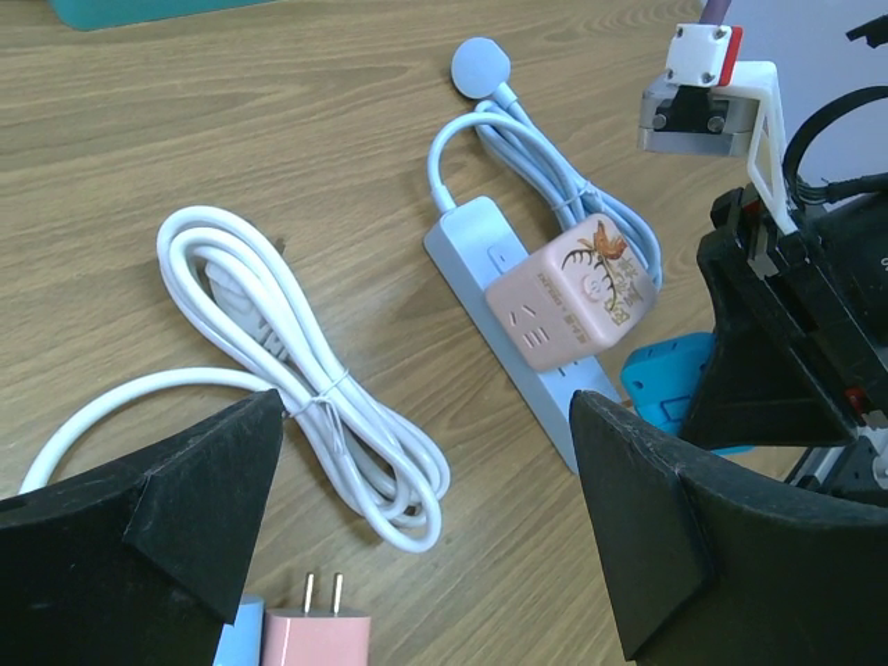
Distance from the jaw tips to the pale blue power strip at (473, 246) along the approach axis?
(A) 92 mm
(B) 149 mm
B
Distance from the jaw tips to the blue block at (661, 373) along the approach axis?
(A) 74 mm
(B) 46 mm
A
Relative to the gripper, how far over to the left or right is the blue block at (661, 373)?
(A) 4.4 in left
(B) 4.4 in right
B
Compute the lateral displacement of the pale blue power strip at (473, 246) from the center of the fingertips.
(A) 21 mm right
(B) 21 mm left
A
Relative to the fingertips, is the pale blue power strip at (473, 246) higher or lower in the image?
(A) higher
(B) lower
A
